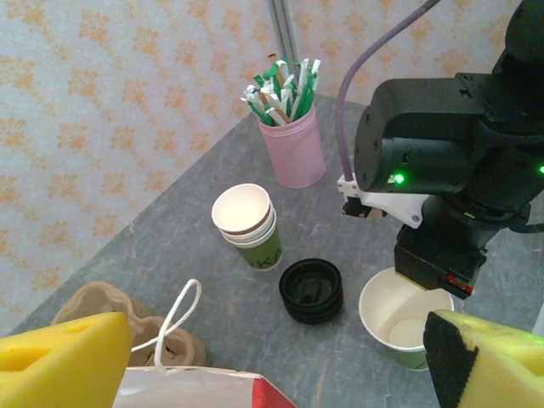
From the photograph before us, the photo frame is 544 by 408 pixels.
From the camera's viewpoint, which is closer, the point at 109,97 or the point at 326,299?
the point at 326,299

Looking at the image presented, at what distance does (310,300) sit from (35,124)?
52.2cm

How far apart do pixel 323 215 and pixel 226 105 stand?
1.308 ft

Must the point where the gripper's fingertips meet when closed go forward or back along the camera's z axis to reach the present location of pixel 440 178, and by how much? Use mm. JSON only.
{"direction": "forward", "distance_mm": 107}

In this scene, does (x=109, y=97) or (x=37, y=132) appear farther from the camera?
(x=109, y=97)

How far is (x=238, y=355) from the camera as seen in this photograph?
49.4cm

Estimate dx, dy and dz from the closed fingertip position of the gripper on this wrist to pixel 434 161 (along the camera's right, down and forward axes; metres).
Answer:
(0.096, -0.060, 0.101)

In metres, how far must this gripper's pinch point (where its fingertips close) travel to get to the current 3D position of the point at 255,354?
0.437

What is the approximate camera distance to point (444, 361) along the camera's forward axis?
83 mm

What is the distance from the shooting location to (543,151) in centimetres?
19.2

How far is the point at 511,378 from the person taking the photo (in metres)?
0.060

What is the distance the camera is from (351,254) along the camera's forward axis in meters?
0.553

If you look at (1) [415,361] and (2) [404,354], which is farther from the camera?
(1) [415,361]

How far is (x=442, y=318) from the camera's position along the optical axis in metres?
0.083

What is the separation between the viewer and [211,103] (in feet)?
2.603

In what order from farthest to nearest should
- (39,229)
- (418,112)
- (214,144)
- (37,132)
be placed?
(214,144), (39,229), (37,132), (418,112)

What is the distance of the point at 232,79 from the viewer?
2.678ft

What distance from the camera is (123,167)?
687 mm

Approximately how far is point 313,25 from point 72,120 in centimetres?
58.1

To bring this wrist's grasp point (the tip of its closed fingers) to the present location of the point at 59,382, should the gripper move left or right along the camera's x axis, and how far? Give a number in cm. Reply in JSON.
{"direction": "left", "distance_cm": 4.4}

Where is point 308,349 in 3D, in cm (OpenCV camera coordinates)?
(5.9, 20.7, 47.5)

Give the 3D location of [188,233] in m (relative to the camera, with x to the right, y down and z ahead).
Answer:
(-0.161, 0.058, 0.676)

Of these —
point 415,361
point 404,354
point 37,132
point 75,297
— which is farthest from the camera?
point 37,132

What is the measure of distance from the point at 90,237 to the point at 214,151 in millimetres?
338

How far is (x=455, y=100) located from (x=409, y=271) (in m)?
0.162

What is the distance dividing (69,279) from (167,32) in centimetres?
53.4

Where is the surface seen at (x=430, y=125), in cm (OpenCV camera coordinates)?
(9.0, -4.4, 18.4)
